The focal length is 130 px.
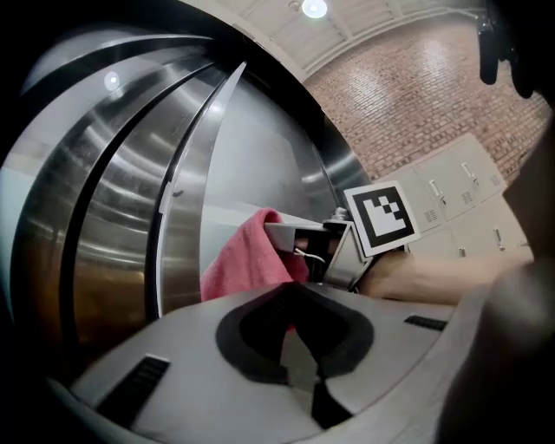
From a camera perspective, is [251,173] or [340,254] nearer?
[340,254]

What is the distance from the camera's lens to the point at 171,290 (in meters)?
0.104

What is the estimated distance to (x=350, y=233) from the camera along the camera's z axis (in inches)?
4.49

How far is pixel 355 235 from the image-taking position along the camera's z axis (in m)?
0.112

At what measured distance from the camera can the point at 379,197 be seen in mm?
112

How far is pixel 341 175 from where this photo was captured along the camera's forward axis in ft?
2.566

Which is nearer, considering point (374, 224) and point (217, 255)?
point (374, 224)

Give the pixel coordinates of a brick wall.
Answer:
(416,96)

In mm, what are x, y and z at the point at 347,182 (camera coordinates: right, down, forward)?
(399, -234, 752)

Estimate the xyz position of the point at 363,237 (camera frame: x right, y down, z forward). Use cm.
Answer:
(7.4, 1.6, 10.8)

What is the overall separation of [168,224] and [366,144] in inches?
67.71

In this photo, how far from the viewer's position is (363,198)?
0.115 m

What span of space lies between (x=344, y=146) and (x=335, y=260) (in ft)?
3.133

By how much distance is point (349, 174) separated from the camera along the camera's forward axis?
0.752m

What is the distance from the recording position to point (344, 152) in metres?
0.787

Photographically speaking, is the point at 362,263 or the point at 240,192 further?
the point at 240,192

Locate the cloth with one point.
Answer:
(247,261)

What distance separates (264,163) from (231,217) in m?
0.208

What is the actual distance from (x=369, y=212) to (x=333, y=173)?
2.636ft

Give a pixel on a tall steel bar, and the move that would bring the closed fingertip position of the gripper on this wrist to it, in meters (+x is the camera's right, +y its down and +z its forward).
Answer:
(178, 218), offset (-0.141, -0.056, 0.029)
